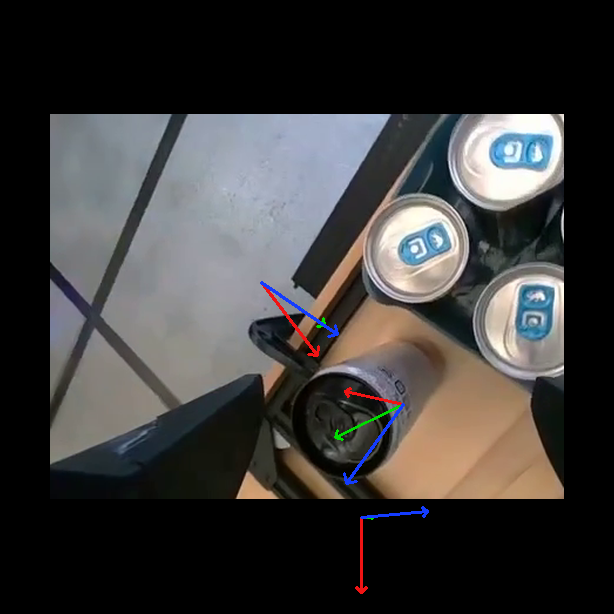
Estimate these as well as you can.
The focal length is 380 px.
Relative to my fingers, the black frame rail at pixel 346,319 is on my left.
